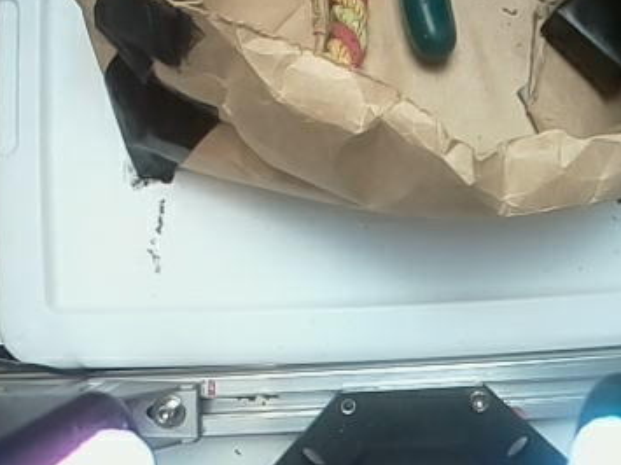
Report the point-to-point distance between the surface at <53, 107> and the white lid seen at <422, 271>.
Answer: 19.9 cm
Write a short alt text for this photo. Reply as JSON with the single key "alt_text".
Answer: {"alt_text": "A crumpled brown paper bag with black patches lying on a white plastic surface, seen from above a robot gripper"}
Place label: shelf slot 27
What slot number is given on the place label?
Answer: The label gives slot number 27.
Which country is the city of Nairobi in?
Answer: Kenya
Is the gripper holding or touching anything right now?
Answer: No, the gripper doesn't appear to be holding or touching anything.
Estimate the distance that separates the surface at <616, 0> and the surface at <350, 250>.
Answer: 16.7 cm
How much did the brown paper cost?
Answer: Can't tell from the photo.
